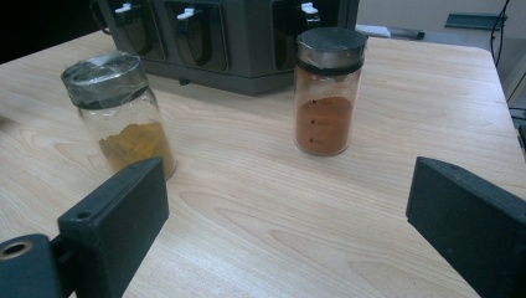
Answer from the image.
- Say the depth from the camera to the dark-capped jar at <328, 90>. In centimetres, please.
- 21.7 centimetres
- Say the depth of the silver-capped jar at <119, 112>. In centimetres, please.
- 19.6 centimetres
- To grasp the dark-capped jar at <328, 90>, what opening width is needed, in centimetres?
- 5.2 centimetres
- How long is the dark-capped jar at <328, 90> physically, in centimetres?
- 11.3 centimetres
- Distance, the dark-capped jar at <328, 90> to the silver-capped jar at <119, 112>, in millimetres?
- 160 millimetres
